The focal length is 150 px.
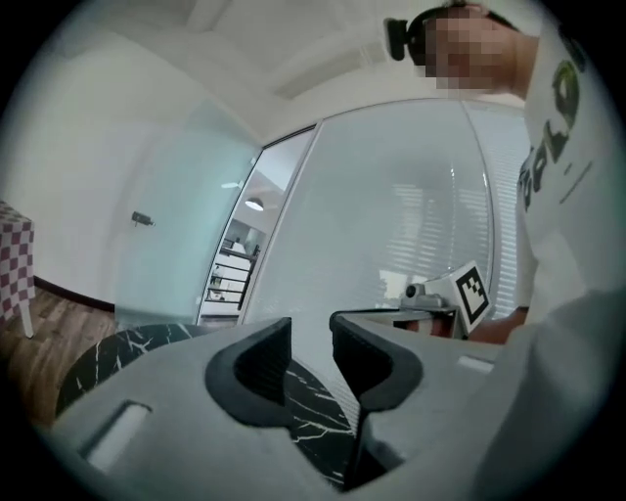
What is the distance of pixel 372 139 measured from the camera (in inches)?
29.74

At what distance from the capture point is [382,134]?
722mm

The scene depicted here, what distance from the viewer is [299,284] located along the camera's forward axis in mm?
745

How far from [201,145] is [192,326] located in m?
1.701

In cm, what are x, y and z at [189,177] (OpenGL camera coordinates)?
(-125.2, 72.0, -116.4)

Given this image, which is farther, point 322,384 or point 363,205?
point 363,205

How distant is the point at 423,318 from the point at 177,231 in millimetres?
1842

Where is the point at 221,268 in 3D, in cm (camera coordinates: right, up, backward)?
(-132.5, -30.4, -195.8)

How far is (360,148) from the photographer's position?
0.787 m

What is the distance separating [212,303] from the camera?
6.230 feet

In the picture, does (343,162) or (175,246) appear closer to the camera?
(343,162)

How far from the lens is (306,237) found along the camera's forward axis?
0.813 metres

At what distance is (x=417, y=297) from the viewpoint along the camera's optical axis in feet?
0.564

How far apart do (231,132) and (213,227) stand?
116.2 centimetres

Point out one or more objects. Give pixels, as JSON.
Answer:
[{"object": "table", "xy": [128, 343]}]

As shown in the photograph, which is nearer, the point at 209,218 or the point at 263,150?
the point at 209,218

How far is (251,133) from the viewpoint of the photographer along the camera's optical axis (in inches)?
61.68

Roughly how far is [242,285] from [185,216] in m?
1.401
